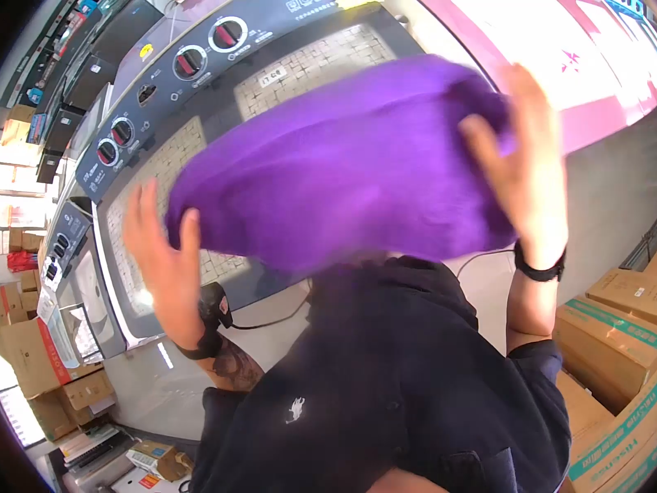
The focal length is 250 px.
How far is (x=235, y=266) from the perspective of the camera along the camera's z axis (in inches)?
15.38

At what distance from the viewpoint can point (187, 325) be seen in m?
0.233

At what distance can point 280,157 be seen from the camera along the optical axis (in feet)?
0.771

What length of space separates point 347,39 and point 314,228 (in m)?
0.341

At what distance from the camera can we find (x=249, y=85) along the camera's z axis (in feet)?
1.206

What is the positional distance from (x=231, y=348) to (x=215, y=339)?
36mm

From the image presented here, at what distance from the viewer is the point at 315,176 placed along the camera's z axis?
24.9cm

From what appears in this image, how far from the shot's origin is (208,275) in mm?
404

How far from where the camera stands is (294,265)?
1.043 ft

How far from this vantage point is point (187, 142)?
40.3 centimetres

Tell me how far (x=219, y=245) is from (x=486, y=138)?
335mm

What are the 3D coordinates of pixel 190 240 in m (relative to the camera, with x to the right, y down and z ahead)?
(-0.148, -0.005, 0.242)

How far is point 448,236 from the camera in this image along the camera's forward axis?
28.4 centimetres

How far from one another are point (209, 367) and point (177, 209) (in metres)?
0.202

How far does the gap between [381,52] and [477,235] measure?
0.325 meters

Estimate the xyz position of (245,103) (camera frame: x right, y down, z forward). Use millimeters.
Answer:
(-148, -246, 371)

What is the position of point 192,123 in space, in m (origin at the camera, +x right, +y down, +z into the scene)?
(-0.275, -0.240, 0.405)

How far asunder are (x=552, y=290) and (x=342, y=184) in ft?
0.974
